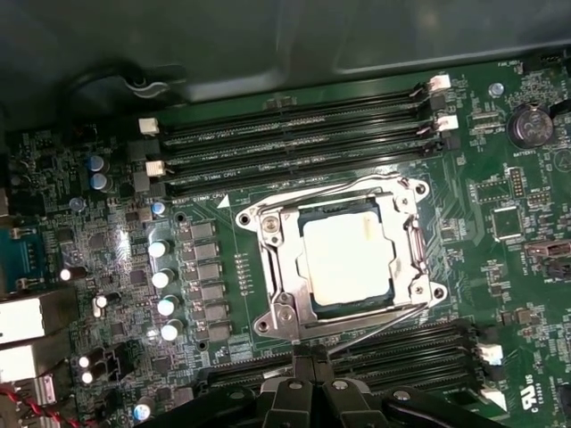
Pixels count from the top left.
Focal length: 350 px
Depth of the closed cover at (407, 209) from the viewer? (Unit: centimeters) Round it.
Its depth is about 18 centimeters.
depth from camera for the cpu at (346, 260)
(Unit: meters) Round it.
Around 0.18 meters.
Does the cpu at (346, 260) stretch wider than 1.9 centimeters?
Yes.
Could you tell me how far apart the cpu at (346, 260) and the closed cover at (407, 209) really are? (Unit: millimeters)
Somewhere around 41 millimeters.
